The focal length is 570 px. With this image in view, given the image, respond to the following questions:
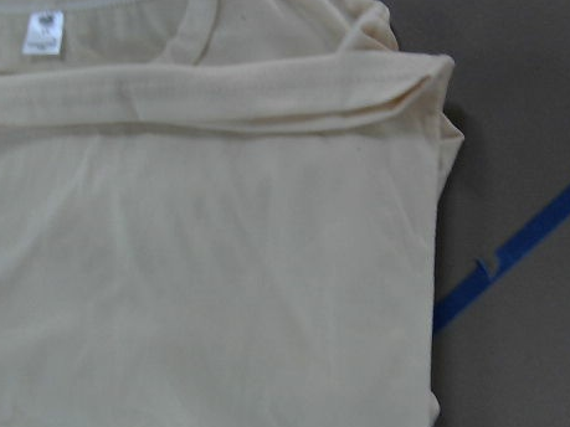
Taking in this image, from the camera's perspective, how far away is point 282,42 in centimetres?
29.9

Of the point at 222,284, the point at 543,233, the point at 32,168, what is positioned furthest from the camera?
the point at 32,168

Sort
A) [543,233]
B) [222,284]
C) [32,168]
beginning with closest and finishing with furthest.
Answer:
[543,233] → [222,284] → [32,168]

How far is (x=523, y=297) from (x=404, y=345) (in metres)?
0.060

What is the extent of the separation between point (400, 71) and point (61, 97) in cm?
18.1

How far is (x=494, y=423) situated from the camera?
10.34 inches

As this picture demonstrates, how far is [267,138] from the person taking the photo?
0.962 ft

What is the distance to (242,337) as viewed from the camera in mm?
286

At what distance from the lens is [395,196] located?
0.909 feet

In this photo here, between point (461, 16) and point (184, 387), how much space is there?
0.230 meters

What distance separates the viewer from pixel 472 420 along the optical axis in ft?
0.868

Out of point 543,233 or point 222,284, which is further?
point 222,284

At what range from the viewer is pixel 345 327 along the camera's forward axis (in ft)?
0.902

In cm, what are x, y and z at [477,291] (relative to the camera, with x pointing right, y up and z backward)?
(9.1, -3.7, -26.9)

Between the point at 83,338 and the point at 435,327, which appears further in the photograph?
the point at 83,338

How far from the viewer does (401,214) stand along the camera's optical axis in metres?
0.276

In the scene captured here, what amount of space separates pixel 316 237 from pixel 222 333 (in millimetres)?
68

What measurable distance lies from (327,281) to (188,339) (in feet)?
0.254

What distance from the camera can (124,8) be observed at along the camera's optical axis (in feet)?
1.032

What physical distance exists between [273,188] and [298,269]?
4.3 cm

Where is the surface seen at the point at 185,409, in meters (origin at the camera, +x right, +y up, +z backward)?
(-0.050, -0.099, -0.287)

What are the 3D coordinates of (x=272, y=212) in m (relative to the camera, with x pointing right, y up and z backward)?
(-0.006, 0.000, -0.290)
